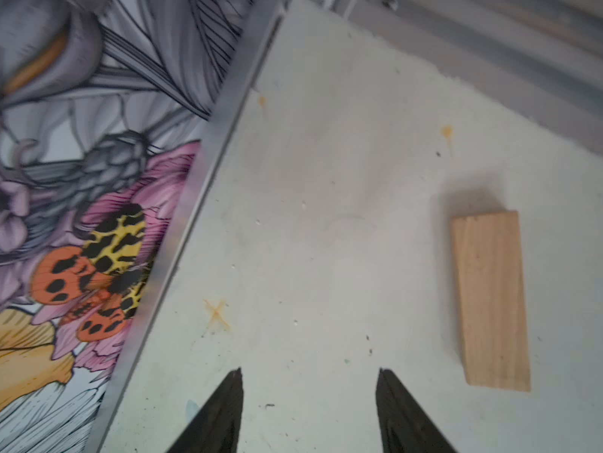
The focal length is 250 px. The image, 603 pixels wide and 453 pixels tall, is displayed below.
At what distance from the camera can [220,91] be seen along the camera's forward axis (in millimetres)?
204

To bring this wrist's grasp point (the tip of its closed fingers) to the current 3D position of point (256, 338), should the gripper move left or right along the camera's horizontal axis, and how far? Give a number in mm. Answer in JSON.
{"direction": "left", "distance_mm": 35}

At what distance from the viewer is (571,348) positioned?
11.0cm

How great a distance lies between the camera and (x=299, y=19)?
157 mm

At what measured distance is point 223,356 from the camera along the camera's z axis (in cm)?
20.1

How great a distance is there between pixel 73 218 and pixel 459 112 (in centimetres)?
23.9

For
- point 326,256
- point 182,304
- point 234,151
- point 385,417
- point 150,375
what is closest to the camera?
point 385,417

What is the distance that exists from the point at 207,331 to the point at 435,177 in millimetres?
195

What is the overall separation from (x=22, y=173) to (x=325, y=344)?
193mm

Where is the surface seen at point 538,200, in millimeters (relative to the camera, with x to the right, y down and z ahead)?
(108, -11, 113)

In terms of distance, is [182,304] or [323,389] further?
[182,304]

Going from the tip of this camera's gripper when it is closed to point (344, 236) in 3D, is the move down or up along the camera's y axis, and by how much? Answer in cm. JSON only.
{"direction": "up", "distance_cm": 4.9}

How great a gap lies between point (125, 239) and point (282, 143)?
0.510ft

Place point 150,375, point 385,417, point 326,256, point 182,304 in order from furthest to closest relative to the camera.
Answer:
point 150,375, point 182,304, point 326,256, point 385,417

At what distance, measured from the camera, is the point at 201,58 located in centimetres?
18.3

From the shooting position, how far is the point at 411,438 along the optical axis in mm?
60

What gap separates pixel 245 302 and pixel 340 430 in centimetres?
10.3

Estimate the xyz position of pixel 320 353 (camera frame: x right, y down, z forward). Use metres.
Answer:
(0.013, 0.079, 0.164)

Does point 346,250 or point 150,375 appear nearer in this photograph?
point 346,250

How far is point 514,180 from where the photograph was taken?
0.116 metres

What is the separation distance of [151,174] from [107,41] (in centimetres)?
8.2

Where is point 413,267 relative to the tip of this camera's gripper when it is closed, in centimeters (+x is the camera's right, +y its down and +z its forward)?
(6.0, -3.4, 4.5)

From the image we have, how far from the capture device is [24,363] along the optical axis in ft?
0.669

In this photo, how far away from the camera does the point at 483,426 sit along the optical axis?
0.126 m

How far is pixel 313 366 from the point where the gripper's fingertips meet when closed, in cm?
8.3

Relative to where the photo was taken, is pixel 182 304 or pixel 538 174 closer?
pixel 538 174

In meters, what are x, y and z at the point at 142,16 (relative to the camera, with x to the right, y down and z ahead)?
(-0.086, -0.106, 0.146)
